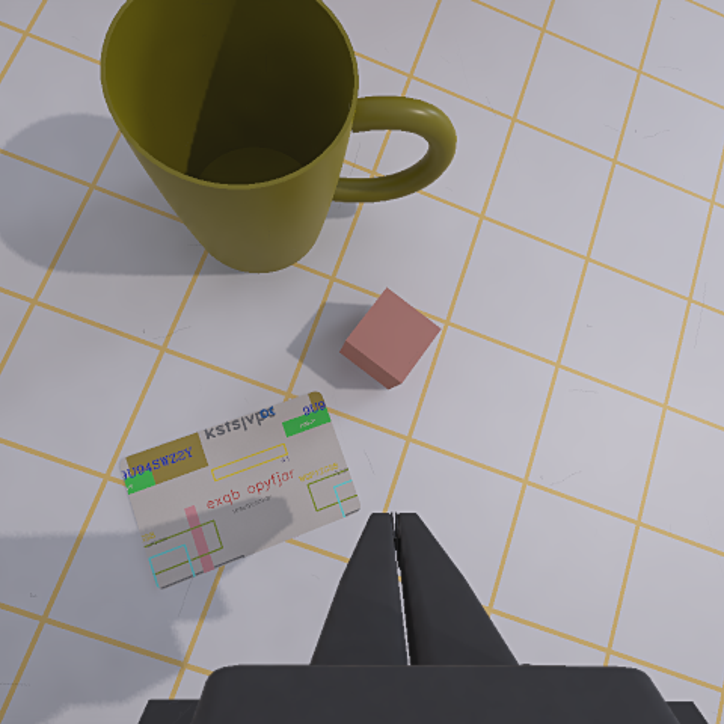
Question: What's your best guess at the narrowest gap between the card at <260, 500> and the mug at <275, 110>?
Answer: 5.6 cm

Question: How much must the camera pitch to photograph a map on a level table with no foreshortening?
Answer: 11°

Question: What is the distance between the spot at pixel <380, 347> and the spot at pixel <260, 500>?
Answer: 8.0 cm

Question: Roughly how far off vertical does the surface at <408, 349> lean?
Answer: 90°

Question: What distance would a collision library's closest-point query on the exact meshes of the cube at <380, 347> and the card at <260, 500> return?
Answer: 1.9 cm

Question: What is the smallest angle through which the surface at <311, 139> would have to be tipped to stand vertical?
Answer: 5°

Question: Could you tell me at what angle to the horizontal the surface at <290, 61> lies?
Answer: 87°

